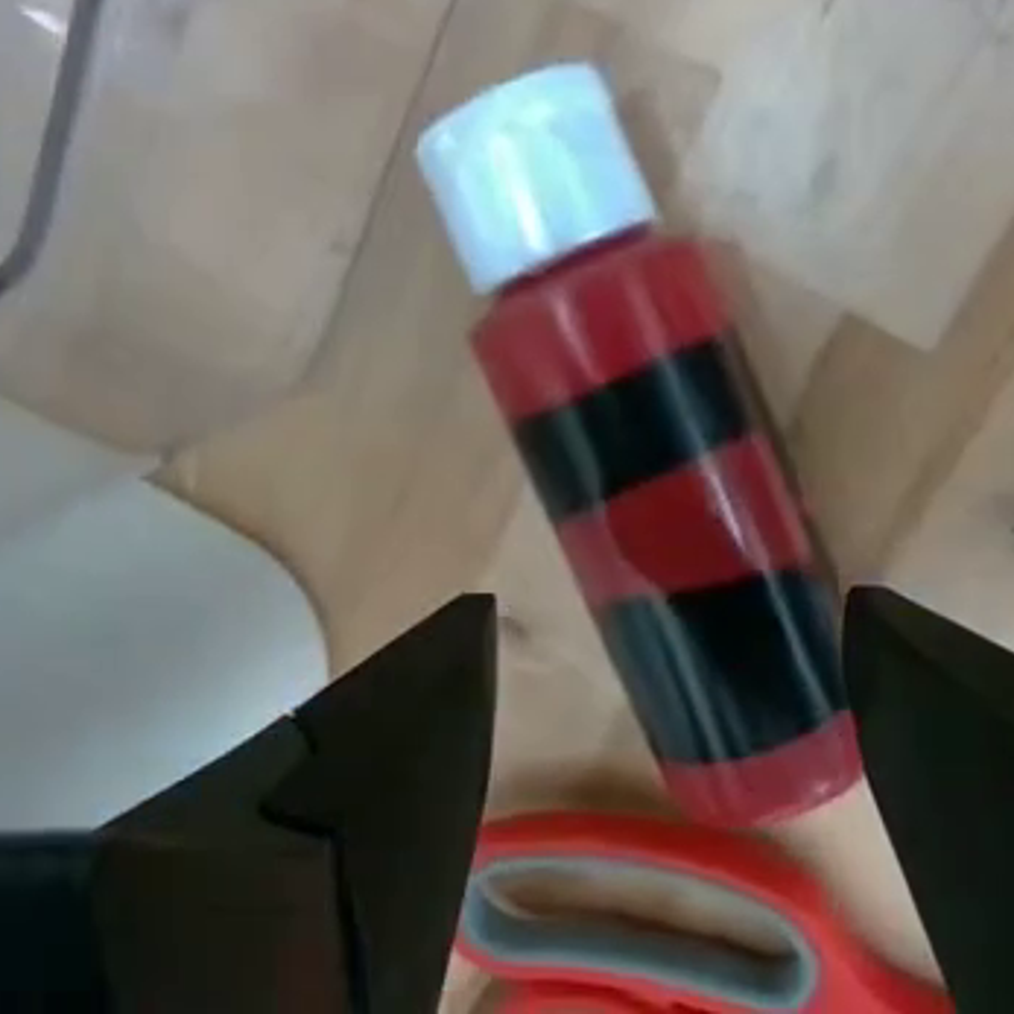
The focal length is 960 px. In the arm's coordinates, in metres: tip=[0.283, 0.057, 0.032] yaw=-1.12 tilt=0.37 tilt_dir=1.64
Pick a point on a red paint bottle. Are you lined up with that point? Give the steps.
Red paint bottle: pixel (650, 489)
Going straight down, the gripper lands at: (718, 607)
Offset right in the picture: about -0.010 m
Offset up in the picture: about 0.015 m
Picture right, in the arm's axes = (cos(yaw), sin(yaw)) = (cos(-1.12), sin(-1.12)) = (0.436, -0.900)
Picture up, in the arm's axes = (-sin(yaw), cos(yaw)) = (0.900, 0.436)
Move = offset right * picture right + offset up * picture up = -0.010 * (0.436, -0.900) + 0.015 * (0.900, 0.436) = (0.009, 0.016) m
Target = tip + move = (0.283, 0.057) + (0.009, 0.016) = (0.292, 0.073) m
Length of the move = sqrt(0.009^2 + 0.016^2) = 0.018 m
Lined up (within 0.02 m)? 0.018 < 0.02, so yes
